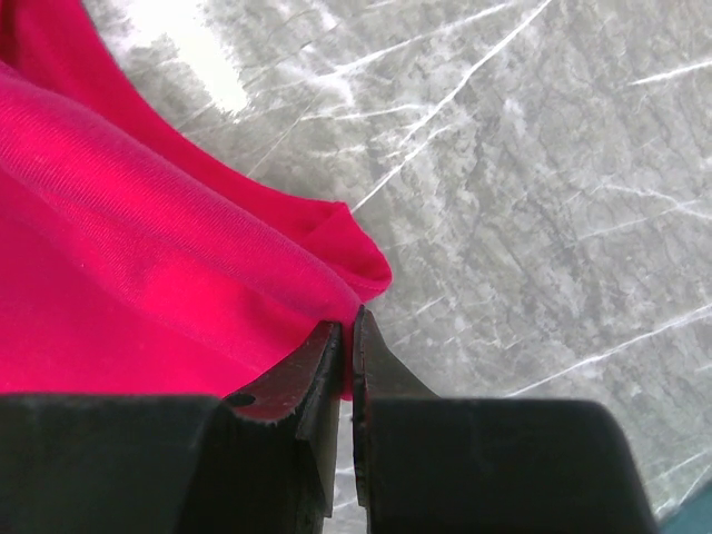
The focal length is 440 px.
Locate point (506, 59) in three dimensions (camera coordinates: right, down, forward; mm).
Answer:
(68, -98, 208)

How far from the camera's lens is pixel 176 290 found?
0.543ft

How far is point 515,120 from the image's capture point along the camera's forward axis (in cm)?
21.6

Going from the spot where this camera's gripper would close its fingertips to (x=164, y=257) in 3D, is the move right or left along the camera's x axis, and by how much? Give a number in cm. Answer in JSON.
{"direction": "left", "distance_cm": 6.9}

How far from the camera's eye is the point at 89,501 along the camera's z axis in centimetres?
2.9

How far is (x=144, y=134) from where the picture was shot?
0.572ft

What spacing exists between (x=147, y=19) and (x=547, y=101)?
185 mm

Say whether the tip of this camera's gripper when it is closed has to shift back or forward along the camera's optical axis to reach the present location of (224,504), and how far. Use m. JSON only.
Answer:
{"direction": "back", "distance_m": 0.113}

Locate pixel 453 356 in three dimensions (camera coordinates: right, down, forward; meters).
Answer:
(0.049, 0.050, 0.240)

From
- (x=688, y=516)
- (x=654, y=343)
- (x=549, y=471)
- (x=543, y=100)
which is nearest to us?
(x=549, y=471)

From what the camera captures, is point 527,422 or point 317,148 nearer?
point 527,422

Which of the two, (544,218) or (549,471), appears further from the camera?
(544,218)

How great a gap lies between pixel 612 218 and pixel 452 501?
0.254 m

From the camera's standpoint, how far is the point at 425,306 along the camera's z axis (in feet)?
0.752

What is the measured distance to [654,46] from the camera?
0.223 meters

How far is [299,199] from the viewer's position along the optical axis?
0.198 metres

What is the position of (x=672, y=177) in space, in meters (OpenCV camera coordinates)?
(0.174, -0.049, 0.244)

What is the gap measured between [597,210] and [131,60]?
0.237 metres

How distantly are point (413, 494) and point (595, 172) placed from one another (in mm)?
245

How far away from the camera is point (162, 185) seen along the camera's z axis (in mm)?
139

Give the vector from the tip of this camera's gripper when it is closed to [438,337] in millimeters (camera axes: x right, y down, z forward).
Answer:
(45, 21, 86)

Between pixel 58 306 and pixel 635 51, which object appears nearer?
pixel 58 306

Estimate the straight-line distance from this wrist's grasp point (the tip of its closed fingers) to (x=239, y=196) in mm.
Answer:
79

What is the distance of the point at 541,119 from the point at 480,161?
3.9 cm

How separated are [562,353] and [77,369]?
0.821ft

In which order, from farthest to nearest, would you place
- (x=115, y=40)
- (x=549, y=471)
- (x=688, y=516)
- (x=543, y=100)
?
(x=688, y=516)
(x=543, y=100)
(x=115, y=40)
(x=549, y=471)

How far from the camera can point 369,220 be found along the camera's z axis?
0.695 ft
